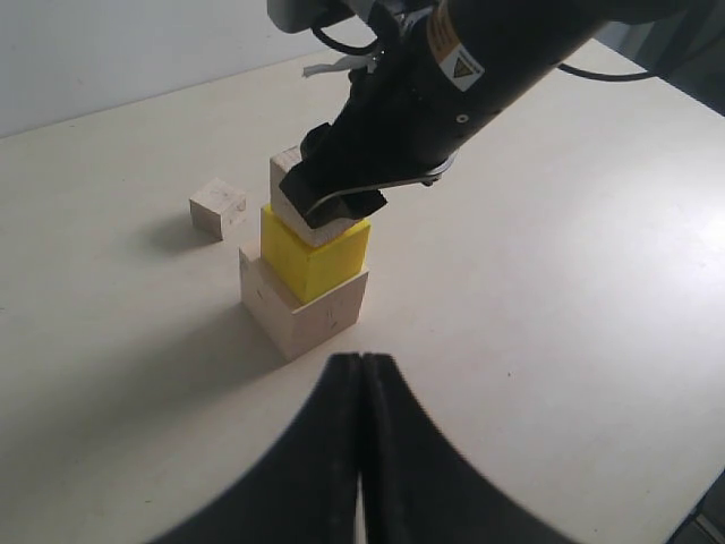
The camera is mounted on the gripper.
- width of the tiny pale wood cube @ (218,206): 0.052m
